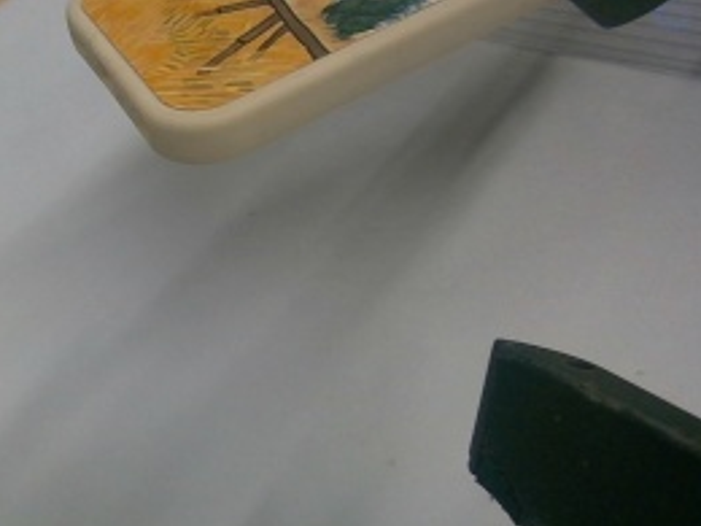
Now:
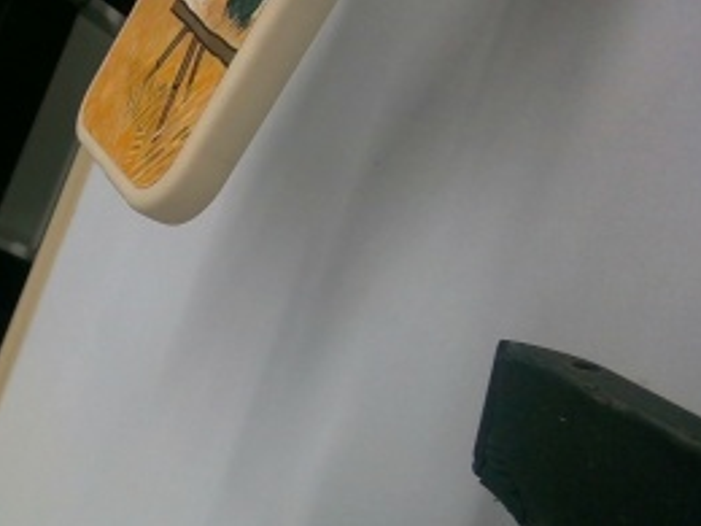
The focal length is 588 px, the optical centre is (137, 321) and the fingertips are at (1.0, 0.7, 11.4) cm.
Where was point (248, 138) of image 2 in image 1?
[293, 129]
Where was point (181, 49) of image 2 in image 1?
[256, 15]
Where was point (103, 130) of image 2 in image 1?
[118, 28]
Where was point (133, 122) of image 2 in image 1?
[171, 43]
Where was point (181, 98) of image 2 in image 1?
[248, 55]
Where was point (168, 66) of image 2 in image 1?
[234, 19]
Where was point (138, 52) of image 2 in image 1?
out of view
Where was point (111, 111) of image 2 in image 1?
[136, 17]
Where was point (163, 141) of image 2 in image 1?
[212, 79]
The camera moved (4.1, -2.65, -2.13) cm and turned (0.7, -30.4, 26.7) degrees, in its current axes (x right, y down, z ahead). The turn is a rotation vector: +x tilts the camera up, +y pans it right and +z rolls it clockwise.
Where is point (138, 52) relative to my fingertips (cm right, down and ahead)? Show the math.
In image 1: out of view, so can't triangulate
Depth ≈ 15.6 cm
Right of the camera = (x - centre x) × depth / focal length = (138 - 137) × 15.6 / 588 = 0.0 cm
Down from the camera = (y - centre y) × depth / focal length = (52 - 321) × 15.6 / 588 = -7.1 cm
Offset = (right, down, depth) - fingertips = (0.0, -7.1, 15.6) - (1.0, 0.7, 11.4) = (-1.0, -7.8, 4.2) cm
Between the fingers? no
